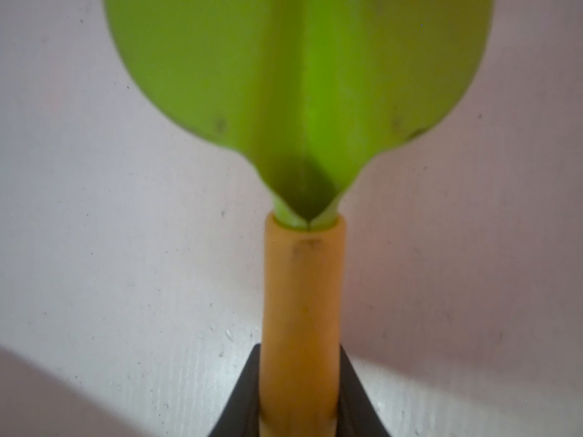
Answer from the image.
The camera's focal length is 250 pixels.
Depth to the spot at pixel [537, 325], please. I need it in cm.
8.3 centimeters.

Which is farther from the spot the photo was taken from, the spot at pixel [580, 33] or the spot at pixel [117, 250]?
The spot at pixel [117, 250].

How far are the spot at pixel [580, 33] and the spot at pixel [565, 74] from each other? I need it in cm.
1.1 centimeters.

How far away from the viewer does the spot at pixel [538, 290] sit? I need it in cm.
8.3 centimeters.

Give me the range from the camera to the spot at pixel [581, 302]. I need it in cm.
8.0 centimeters.

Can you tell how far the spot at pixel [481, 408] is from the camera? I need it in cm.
8.9 centimeters.

